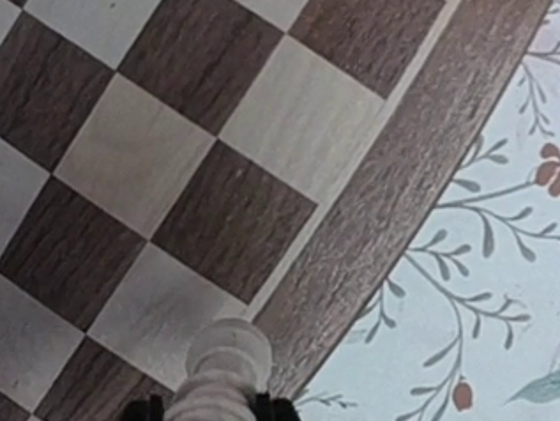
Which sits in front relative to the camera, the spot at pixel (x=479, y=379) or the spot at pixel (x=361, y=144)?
The spot at pixel (x=361, y=144)
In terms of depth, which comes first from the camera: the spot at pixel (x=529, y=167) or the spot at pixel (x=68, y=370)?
The spot at pixel (x=68, y=370)
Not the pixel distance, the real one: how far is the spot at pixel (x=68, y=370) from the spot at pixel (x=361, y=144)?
Approximately 9.6 centimetres
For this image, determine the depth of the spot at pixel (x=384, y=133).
Approximately 14.7 centimetres
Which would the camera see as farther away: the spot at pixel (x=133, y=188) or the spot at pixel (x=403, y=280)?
The spot at pixel (x=403, y=280)
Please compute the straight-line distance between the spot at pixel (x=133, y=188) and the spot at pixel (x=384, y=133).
Approximately 6.3 centimetres
